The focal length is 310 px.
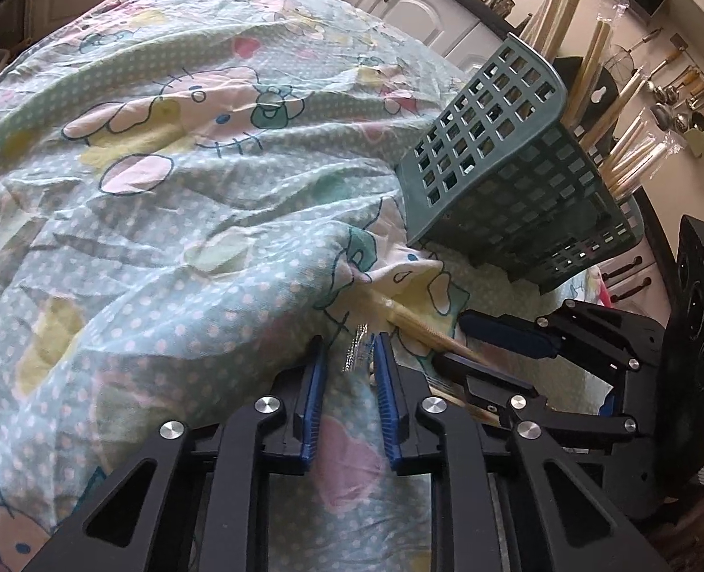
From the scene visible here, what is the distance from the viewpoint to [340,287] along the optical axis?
0.395 feet

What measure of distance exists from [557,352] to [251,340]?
151mm

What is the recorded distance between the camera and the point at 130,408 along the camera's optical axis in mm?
65

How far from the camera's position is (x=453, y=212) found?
15.8 cm

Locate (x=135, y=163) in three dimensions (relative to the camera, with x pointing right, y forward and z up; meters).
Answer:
(-0.094, 0.104, 0.052)

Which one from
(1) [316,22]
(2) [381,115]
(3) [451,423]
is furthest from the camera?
(1) [316,22]

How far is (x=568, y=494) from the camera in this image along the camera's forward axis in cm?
4.7

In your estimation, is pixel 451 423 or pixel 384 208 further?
pixel 384 208

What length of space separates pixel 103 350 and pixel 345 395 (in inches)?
3.49

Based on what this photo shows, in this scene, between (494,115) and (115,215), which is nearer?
(115,215)

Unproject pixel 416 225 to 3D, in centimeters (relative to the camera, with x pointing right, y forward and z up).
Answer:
(3.7, 17.2, 3.4)

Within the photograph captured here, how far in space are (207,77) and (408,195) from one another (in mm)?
147

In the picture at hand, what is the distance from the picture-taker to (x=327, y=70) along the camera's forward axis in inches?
8.32

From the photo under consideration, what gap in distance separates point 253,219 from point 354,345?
68mm

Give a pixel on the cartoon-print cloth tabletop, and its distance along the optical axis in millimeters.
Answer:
(143, 234), 98 millimeters

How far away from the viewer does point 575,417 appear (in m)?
0.099

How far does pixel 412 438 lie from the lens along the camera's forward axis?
7.2 cm

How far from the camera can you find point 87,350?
0.219 ft
